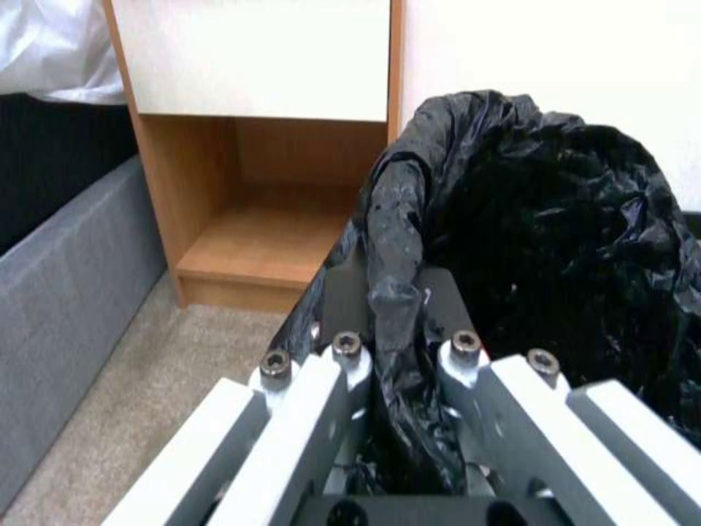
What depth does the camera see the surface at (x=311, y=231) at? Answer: ~70.3 centimeters
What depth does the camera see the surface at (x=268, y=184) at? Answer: ~84.4 centimeters
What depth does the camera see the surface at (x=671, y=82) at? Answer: ~68.4 centimeters
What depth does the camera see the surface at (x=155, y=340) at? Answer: ~60.2 centimeters
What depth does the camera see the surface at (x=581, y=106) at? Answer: ~72.0 centimeters
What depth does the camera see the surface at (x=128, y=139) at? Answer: ~63.4 centimeters
